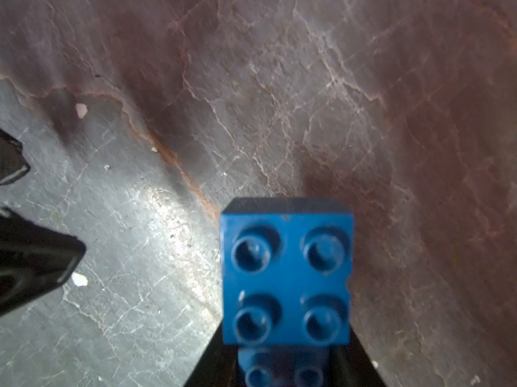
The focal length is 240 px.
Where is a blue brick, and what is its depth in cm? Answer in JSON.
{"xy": [286, 238], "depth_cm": 5.8}
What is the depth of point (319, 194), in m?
0.122
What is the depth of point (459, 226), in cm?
12.4
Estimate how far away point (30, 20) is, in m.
0.111
